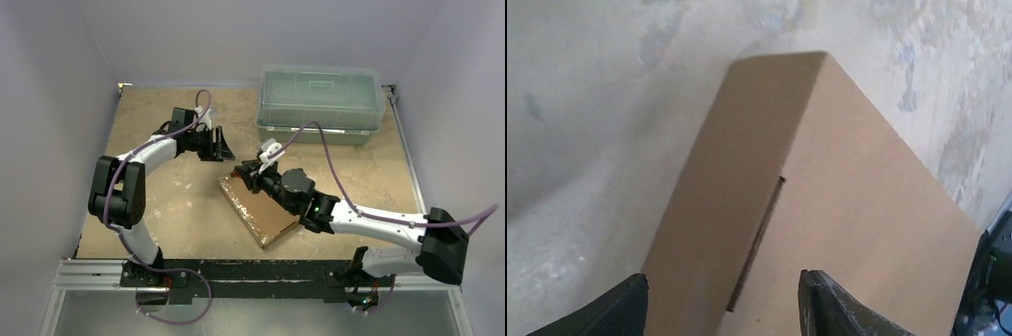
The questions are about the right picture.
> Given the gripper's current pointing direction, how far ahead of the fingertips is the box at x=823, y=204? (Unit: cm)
About 5.5 cm
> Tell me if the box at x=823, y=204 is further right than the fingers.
Yes
